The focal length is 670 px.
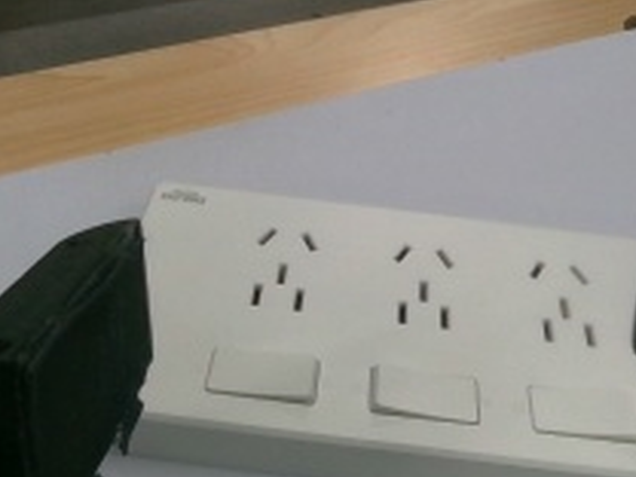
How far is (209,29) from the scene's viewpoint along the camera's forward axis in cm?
146.7

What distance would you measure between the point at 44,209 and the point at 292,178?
0.10 meters

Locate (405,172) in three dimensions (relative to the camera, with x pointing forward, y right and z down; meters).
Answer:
(0.277, 0.037, -0.028)

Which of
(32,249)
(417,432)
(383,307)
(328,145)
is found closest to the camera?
(417,432)

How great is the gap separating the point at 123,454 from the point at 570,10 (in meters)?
0.38

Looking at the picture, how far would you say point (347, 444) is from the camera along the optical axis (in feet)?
0.57

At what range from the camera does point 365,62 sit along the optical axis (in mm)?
366

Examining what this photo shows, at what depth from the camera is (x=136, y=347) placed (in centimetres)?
9.2

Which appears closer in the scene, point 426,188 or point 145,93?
point 426,188

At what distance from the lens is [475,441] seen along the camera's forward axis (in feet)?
0.57

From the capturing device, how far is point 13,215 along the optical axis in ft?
0.81

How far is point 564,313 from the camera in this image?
0.20 meters

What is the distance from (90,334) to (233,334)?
11.4cm

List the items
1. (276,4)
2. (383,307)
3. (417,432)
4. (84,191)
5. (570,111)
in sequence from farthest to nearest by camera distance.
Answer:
(276,4), (570,111), (84,191), (383,307), (417,432)

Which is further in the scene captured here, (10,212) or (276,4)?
(276,4)

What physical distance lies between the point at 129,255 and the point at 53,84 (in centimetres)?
27.9

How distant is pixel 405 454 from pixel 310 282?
58mm

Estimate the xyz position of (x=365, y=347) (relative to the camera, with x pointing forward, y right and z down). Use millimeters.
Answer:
(191, 14, 31)

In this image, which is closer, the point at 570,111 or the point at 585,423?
the point at 585,423

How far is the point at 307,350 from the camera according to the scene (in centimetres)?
18.9

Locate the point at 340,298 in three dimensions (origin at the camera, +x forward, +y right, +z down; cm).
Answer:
(20.2, 0.7, 1.8)

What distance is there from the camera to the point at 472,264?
8.44 inches

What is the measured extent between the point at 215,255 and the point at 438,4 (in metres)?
0.28
